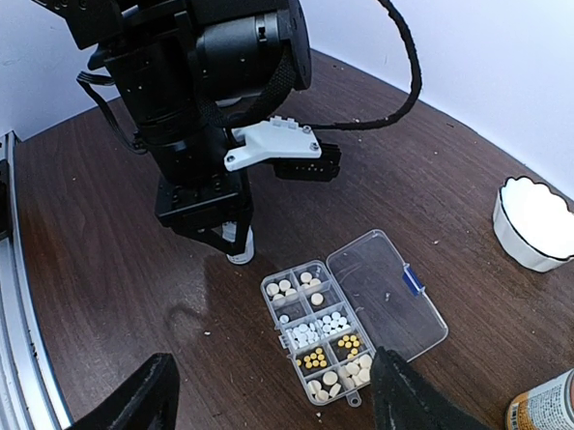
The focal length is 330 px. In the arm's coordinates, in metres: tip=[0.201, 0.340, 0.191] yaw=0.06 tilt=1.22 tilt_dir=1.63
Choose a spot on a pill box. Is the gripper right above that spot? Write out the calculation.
Pill box: pixel (368, 285)
Where the gripper would land: (276, 428)
Gap right in the picture ≈ 0.095 m
Gap up in the picture ≈ 0.133 m
Picture right, in the arm's axes = (cos(yaw), sin(yaw)) = (cos(0.06), sin(0.06)) = (0.998, 0.060)
Picture up, in the arm's axes = (-sin(yaw), cos(yaw)) = (-0.060, 0.998)
Move = gap right * picture right + gap up * picture up = 0.095 * (0.998, 0.060) + 0.133 * (-0.060, 0.998) = (0.087, 0.138) m
Target = tip + move = (0.201, 0.340) + (0.087, 0.138) = (0.288, 0.478) m
Length of the move = sqrt(0.087^2 + 0.138^2) = 0.163 m
Lined up (within 0.02 m)? 0.163 >= 0.02, so no
